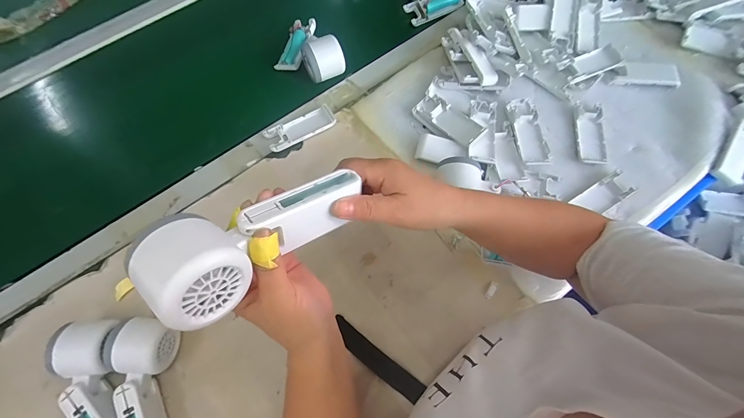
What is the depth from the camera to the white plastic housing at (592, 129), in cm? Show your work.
Edges: (587, 102), (593, 163)
True size across the view: about 9.1 cm
Size in the image = sqrt((593 - 587)^2 + (163 - 102)^2) = 61 px
Focal length: about 330 px
Distance = focal length * true size / size in the image = 330 * 9.1 / 61 = 49.2 cm
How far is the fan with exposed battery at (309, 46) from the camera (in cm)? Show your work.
Edges: (287, 42), (346, 67)
True size across the view: about 10.1 cm
Size in the image = sqrt((346 - 287)^2 + (67 - 42)^2) = 64 px
Distance = focal length * true size / size in the image = 330 * 10.1 / 64 = 52.1 cm
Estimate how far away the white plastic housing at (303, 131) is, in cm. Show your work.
Edges: (269, 146), (335, 117)
True size across the view: about 10.8 cm
Size in the image = sqrt((335 - 269)^2 + (146 - 117)^2) = 72 px
Distance = focal length * true size / size in the image = 330 * 10.8 / 72 = 49.5 cm
